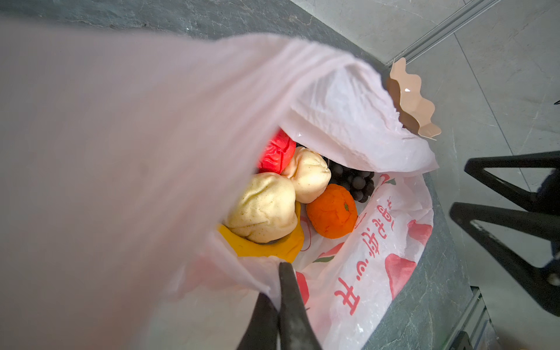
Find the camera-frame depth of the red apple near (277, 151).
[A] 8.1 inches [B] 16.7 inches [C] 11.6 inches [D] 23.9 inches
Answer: A
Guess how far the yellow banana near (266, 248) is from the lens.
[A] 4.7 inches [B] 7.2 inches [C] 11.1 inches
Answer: B
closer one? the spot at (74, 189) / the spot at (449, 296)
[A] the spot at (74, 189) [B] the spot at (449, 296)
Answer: A
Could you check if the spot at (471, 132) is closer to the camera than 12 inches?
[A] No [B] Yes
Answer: A
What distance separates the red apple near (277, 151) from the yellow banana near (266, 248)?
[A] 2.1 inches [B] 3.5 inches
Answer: B
